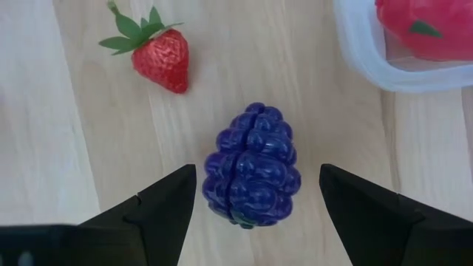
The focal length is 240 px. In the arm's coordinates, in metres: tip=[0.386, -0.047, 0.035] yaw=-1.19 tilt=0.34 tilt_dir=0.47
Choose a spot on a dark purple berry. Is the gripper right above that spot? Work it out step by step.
Dark purple berry: pixel (251, 166)
Where the gripper would land: (260, 176)
Gap right in the image ≈ -0.004 m
Gap up in the image ≈ 0.005 m
Image right, in the arm's axes = (cos(yaw), sin(yaw)) = (cos(-1.19), sin(-1.19)) = (0.372, -0.928)
Image up, in the arm's axes = (-sin(yaw), cos(yaw)) = (0.928, 0.372)
Move = gap right × image right + gap up × image up = -0.004 × (0.372, -0.928) + 0.005 × (0.928, 0.372) = (0.003, 0.006) m
Goal = tip + move = (0.386, -0.047) + (0.003, 0.006) = (0.389, -0.041) m
Distance to move = √(0.003² + 0.006²) = 0.007 m
Lined up (within 0.02 m)? 0.007 < 0.02, so yes
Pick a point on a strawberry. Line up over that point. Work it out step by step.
Strawberry: pixel (160, 57)
Where the gripper would land: (260, 176)
Gap right in the image ≈ -0.050 m
Gap up in the image ≈ 0.059 m
Image right, in the arm's axes = (cos(yaw), sin(yaw)) = (cos(-1.19), sin(-1.19)) = (0.372, -0.928)
Image up, in the arm's axes = (-sin(yaw), cos(yaw)) = (0.928, 0.372)
Move = gap right × image right + gap up × image up = -0.050 × (0.372, -0.928) + 0.059 × (0.928, 0.372) = (0.036, 0.068) m
Goal = tip + move = (0.386, -0.047) + (0.036, 0.068) = (0.422, 0.021) m
Distance to move = √(0.036² + 0.068²) = 0.077 m
Lined up already (within 0.02 m)? 0.077 ≥ 0.02, so no
